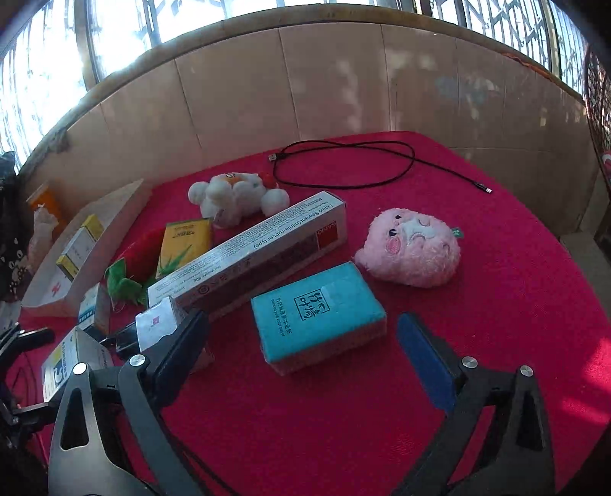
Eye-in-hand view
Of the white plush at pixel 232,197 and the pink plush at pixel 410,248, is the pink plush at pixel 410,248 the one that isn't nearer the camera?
no
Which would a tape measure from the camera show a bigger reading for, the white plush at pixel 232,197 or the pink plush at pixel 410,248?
the white plush
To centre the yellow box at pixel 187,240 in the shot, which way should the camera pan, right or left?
left
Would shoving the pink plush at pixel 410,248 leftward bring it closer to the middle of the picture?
yes
